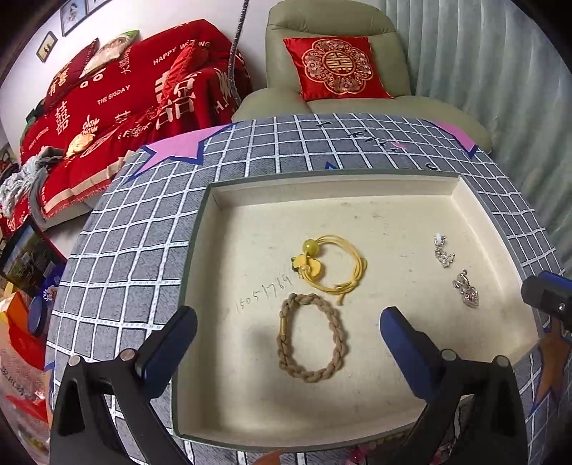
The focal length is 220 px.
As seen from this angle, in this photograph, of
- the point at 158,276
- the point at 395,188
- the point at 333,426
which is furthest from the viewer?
the point at 395,188

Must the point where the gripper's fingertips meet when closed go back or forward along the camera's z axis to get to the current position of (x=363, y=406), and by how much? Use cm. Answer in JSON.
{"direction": "back", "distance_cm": 2.0}

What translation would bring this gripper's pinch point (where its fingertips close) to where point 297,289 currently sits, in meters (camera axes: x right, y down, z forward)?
(0.007, -0.001, 0.035)

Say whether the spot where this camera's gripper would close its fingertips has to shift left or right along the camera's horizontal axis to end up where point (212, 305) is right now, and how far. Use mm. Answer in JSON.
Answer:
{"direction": "left", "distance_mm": 58}

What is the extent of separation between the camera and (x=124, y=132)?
2.304ft

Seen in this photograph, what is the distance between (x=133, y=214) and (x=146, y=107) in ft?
4.22

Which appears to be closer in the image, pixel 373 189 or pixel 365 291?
pixel 365 291

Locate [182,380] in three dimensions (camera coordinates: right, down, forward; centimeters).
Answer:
(-6.5, 8.4, 10.5)

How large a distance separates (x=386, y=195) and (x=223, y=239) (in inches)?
6.97

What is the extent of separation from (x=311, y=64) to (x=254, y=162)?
31.23 inches

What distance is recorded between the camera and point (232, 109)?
0.69 meters

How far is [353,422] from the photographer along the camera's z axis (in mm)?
105

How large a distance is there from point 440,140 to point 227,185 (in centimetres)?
41.2

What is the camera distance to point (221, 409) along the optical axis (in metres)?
0.12

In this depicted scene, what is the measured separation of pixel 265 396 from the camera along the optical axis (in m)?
0.12

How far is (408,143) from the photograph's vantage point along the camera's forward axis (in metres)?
0.30

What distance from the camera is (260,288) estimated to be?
168 mm

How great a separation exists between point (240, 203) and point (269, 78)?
3.347ft

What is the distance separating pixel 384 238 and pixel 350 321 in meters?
0.09

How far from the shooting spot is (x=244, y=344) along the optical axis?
0.14 meters

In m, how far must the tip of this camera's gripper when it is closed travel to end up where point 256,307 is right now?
0.04

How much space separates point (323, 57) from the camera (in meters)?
0.69

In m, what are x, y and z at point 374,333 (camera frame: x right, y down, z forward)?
(0.061, 0.064, 0.140)

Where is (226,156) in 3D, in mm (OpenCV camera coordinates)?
(-91, -129, 296)

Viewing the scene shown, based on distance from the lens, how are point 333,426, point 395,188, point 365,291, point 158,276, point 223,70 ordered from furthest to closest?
point 223,70, point 395,188, point 158,276, point 365,291, point 333,426

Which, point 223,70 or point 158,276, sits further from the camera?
point 223,70
